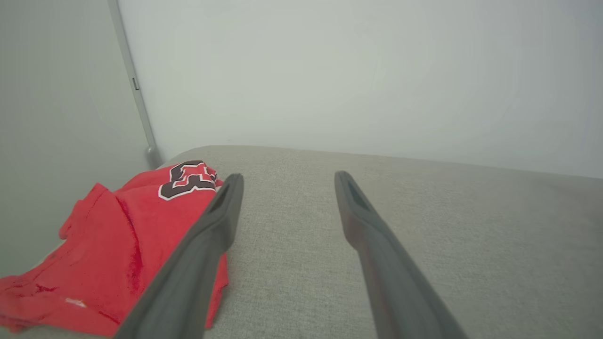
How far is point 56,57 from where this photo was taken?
0.475 metres

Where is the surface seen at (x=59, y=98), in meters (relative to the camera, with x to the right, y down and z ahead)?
(-0.539, -0.145, 0.493)

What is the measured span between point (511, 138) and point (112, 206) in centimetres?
89.2

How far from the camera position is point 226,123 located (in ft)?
2.354

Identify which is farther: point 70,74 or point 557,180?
point 70,74

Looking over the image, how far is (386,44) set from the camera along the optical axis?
56.0 cm

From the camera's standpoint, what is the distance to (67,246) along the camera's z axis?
0.245 meters

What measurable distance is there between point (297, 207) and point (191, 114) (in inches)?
22.17

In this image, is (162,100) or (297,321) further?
(162,100)

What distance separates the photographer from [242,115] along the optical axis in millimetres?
697

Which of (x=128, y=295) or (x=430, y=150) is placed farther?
(x=430, y=150)

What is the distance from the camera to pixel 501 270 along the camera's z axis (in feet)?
0.777

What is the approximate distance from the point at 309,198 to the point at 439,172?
267 mm

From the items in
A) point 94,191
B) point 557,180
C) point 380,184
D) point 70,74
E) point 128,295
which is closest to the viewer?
point 128,295

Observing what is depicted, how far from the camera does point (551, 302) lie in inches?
8.12

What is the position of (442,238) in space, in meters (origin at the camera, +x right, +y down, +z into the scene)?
(0.173, 0.092, 0.275)

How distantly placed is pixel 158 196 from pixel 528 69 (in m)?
0.828

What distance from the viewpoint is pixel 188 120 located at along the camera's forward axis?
2.400 feet

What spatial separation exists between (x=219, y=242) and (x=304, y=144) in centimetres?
64.1

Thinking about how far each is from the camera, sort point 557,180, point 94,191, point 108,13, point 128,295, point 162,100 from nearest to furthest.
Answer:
point 128,295, point 94,191, point 557,180, point 108,13, point 162,100

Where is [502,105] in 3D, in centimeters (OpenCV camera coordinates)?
(53.3, -15.2, 58.6)

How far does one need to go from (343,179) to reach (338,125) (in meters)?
0.590

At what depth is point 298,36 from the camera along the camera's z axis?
579mm
